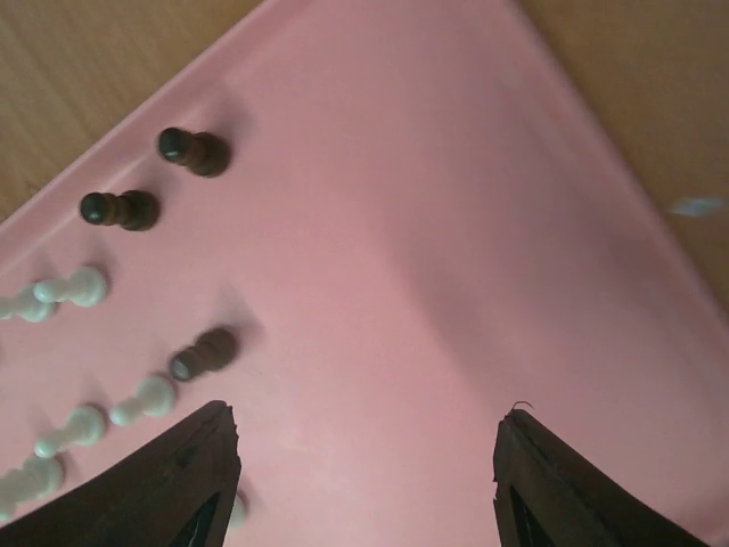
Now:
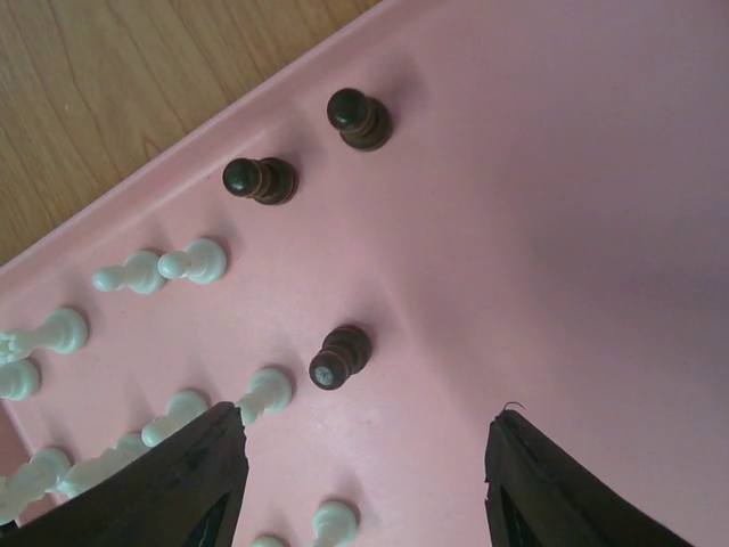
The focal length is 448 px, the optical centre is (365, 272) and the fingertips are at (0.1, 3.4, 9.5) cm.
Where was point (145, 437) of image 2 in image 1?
[38, 450]
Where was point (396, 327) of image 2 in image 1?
[258, 325]
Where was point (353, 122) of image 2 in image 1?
[181, 154]
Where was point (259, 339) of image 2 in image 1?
[142, 350]
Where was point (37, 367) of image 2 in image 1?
out of view
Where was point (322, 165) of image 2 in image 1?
[178, 192]
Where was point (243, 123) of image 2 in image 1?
[105, 163]
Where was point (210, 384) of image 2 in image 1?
[103, 397]
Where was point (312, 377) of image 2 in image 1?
[172, 373]
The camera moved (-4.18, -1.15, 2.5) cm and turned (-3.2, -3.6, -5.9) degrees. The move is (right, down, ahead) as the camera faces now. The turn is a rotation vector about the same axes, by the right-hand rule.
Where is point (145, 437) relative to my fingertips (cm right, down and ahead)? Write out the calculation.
In image 1: (38, 450)
Lens distortion: small
Without the rotation = (38, 450) rotated by (3.2, 3.6, 5.9) degrees = (70, 384)
Disparity in x = 70 - 145 = -75 px
Pixels from centre = 70 - 365 = -295 px
Depth = (focal length * move right - pixels from centre * move ahead) / disparity = (448 * (-4.18) - (-295) * 2.5) / (-75) = (-1872.64 - (-737.5)) / (-75) = -1135.14 / (-75) = 15.1 cm
Right of the camera = (x - centre x) * depth / focal length = (145 - 365) * 15.1 / 448 = -7.4 cm
Down from the camera = (y - centre y) * depth / focal length = (437 - 272) * 15.1 / 448 = 5.6 cm
From the fingertips = (right, down, depth) - fingertips = (-7.4, 5.6, 15.1) - (0.1, 3.4, 9.5) = (-7.5, 2.2, 5.6) cm
Between the fingers? no
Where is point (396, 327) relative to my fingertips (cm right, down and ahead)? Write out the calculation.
In image 1: (258, 325)
Lens distortion: small
Without the rotation = (258, 325) rotated by (3.2, 3.6, 5.9) degrees = (284, 290)
Disparity in x = 284 - 396 = -112 px
Pixels from centre = 284 - 365 = -81 px
Depth = (focal length * move right - pixels from centre * move ahead) / disparity = (448 * (-4.18) - (-81) * 2.5) / (-112) = (-1872.64 - (-202.5)) / (-112) = -1670.14 / (-112) = 14.9 cm
Right of the camera = (x - centre x) * depth / focal length = (396 - 365) * 14.9 / 448 = 1.0 cm
Down from the camera = (y - centre y) * depth / focal length = (327 - 272) * 14.9 / 448 = 1.8 cm
From the fingertips = (right, down, depth) - fingertips = (1.0, 1.8, 14.9) - (0.1, 3.4, 9.5) = (0.9, -1.6, 5.4) cm
Between the fingers? no
